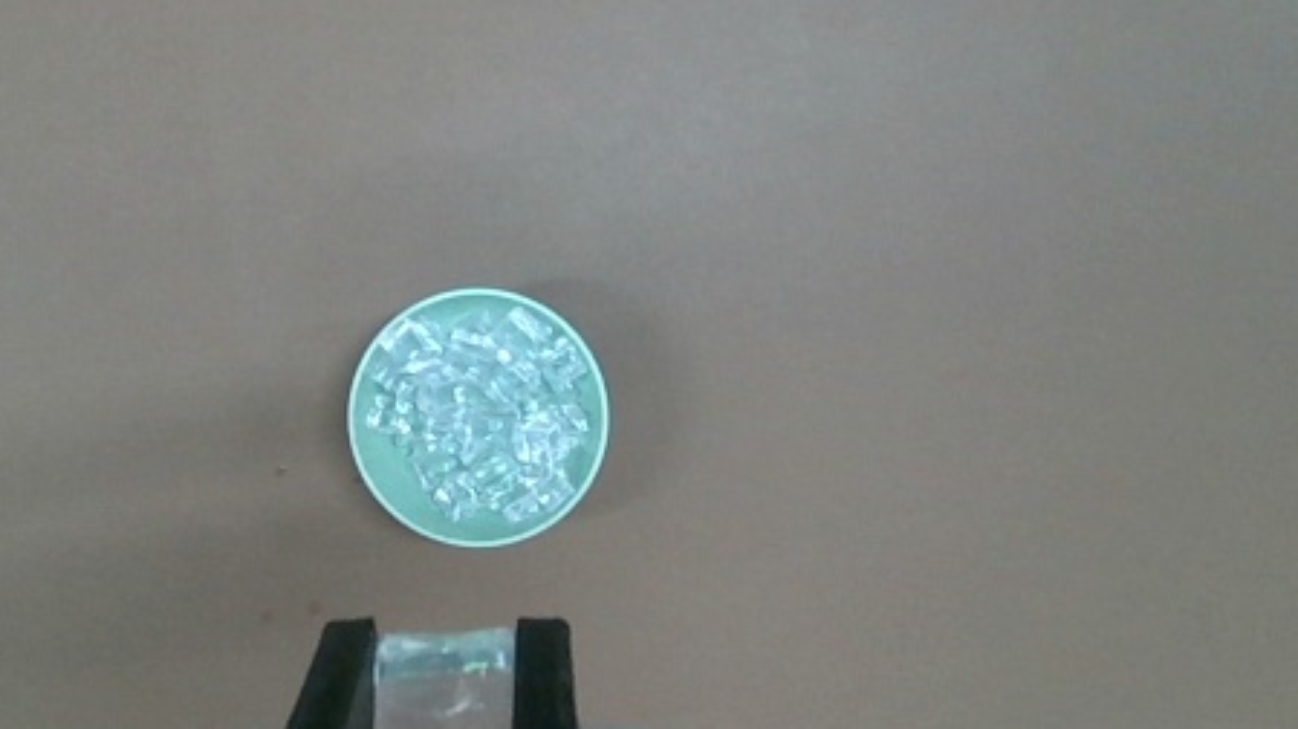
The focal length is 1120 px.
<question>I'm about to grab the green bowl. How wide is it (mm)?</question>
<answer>135</answer>
